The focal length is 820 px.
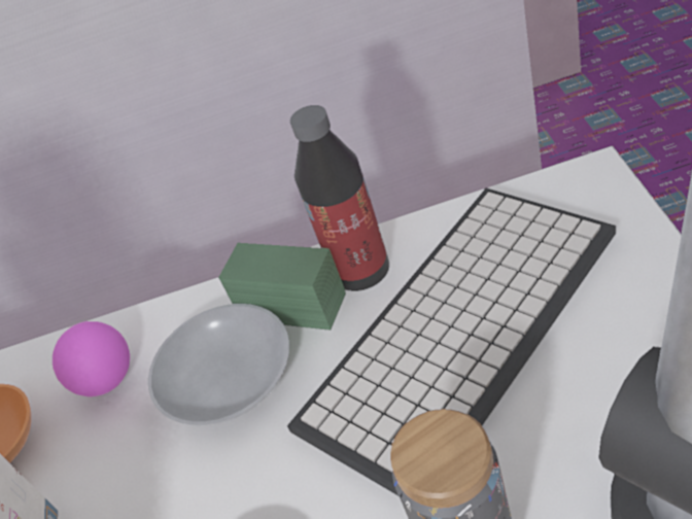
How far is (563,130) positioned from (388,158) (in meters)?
1.029

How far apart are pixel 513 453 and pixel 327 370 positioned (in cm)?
17.3

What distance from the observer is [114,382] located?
709mm

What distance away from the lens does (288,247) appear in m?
0.718

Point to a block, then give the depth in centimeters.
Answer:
(285, 282), 68.9 centimeters

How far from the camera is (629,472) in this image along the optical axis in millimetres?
454

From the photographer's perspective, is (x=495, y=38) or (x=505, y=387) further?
(x=495, y=38)

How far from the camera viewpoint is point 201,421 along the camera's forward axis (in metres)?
0.648

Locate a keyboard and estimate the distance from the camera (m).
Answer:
(454,329), 0.668 m

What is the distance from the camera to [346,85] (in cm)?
99.4

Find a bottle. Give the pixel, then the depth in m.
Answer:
(338,201), 0.668 m

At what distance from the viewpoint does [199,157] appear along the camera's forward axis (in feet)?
3.343

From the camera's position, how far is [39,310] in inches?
44.63

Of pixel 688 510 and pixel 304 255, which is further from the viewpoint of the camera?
pixel 304 255

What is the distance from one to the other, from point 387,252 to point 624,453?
357 millimetres

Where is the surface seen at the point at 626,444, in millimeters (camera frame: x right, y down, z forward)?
(152, 100, 446)

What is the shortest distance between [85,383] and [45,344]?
13.1cm

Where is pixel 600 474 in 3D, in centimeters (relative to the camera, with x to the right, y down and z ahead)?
(17.6, 14.8, 56.7)

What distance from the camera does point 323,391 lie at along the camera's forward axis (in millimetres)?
653

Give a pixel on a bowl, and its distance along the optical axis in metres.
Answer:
(218,365), 0.719 metres
